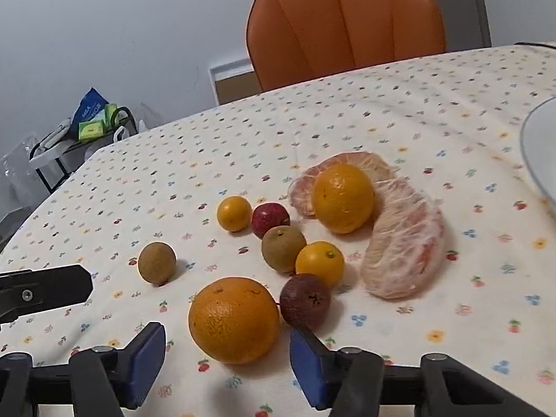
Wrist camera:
Q: Does the large orange at 234,316 fit in 100 mm of space side to side?
A: yes
